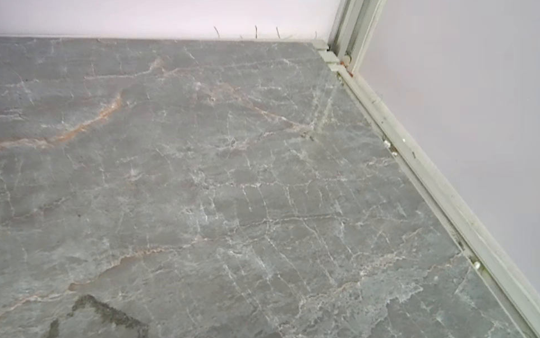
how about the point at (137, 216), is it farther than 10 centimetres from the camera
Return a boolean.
true
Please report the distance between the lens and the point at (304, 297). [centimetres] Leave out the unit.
21.6
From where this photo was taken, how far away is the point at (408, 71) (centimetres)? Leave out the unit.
41.9
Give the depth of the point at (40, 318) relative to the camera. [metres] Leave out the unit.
0.169
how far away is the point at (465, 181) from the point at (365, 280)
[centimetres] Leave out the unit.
16.8
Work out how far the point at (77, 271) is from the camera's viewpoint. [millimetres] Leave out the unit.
192
